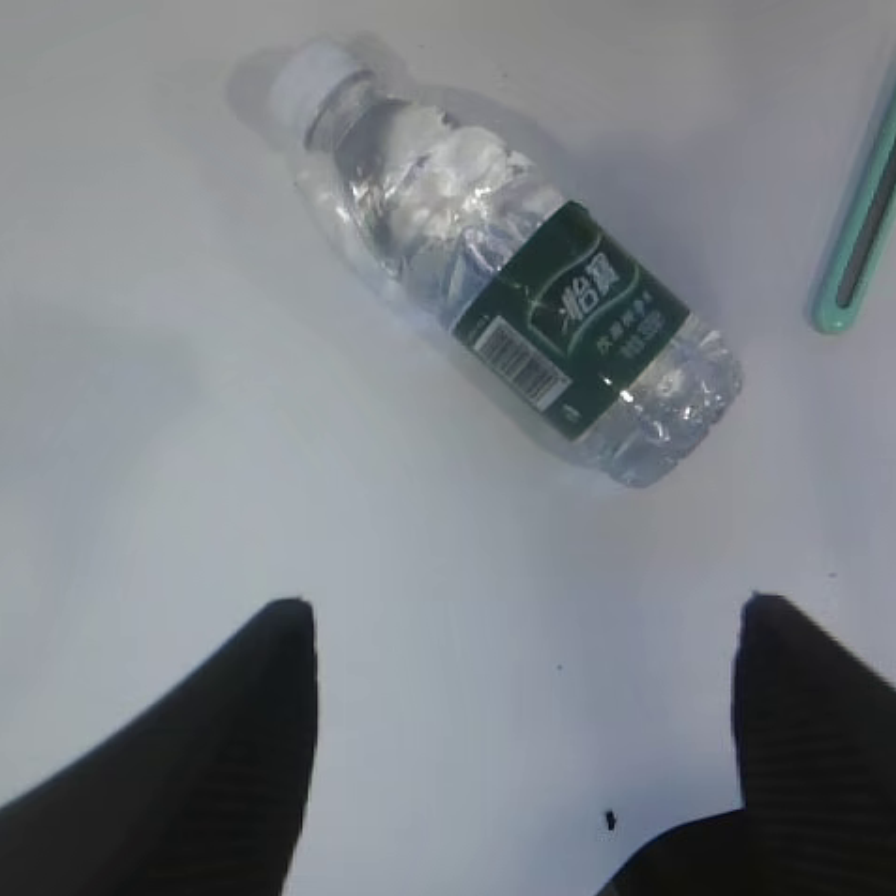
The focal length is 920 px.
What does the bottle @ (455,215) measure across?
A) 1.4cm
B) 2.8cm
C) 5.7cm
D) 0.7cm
C)

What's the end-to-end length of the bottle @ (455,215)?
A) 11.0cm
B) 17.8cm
B)

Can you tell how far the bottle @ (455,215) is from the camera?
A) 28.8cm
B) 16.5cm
A)

